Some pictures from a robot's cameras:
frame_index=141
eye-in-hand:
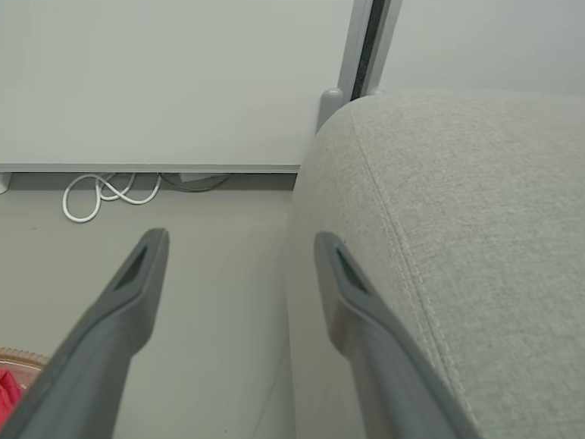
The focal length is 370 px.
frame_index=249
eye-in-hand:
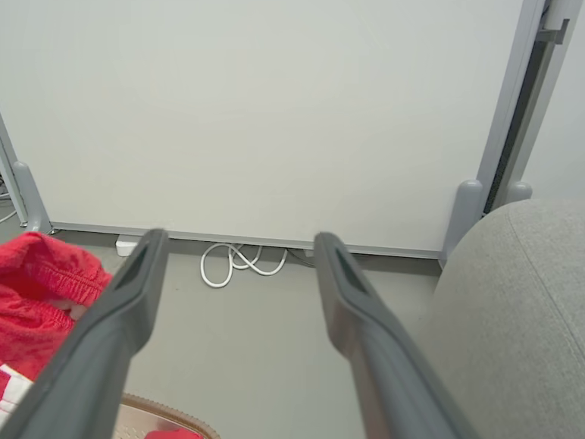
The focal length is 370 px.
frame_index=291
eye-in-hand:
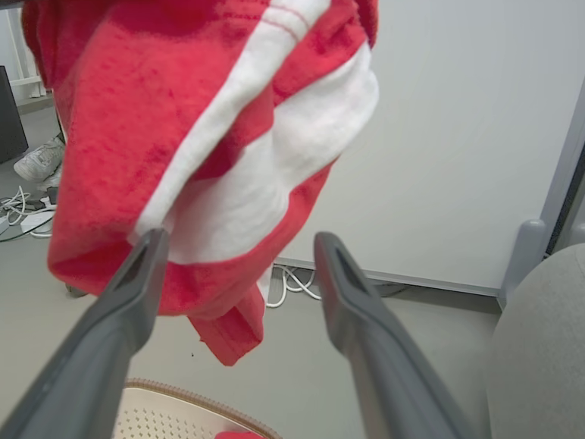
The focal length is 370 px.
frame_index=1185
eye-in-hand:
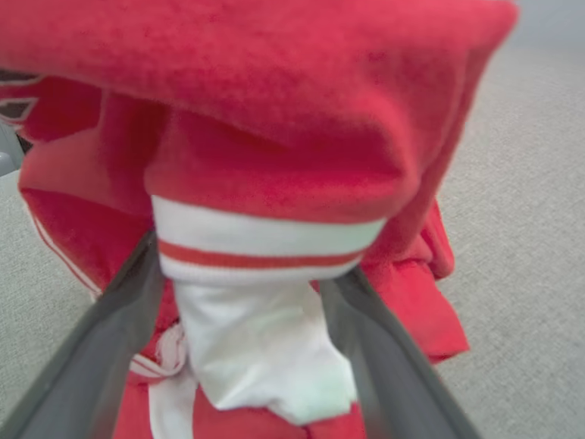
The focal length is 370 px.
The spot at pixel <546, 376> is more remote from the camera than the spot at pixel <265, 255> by 13.2 cm.
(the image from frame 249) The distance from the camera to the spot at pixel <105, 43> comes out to 62.7 cm.
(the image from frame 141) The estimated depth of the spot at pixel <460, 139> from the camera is 30.4 cm.
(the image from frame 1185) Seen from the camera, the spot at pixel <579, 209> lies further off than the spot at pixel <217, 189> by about 24.8 cm.
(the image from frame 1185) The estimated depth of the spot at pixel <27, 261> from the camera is 23.3 cm.
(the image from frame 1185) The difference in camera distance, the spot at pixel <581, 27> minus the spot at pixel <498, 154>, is 49.7 cm.
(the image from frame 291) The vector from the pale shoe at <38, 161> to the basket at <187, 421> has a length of 132.3 cm.
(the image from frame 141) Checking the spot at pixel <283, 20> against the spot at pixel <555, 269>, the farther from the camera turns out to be the spot at pixel <283, 20>.
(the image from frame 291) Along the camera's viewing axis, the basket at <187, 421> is 46.5 cm out.
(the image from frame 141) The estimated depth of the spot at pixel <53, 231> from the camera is 64.8 cm.
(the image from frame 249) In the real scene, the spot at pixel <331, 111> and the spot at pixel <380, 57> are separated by 11.2 cm, point to point.
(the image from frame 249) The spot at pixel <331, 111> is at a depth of 65.9 cm.
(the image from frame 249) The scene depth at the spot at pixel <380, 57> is 60.6 cm.
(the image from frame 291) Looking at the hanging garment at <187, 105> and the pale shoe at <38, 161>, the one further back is the pale shoe.
